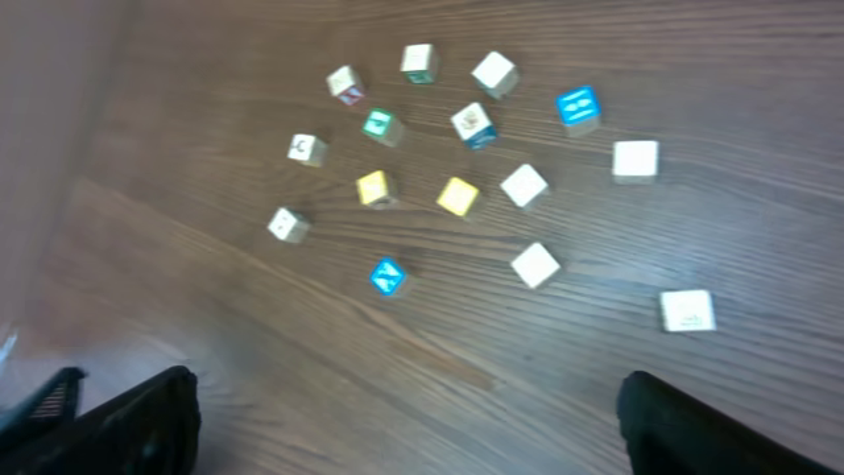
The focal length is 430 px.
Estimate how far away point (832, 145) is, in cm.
31.8
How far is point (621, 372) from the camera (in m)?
0.351
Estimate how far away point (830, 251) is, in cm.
30.8
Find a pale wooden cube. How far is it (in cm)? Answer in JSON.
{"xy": [687, 304], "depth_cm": 31.5}
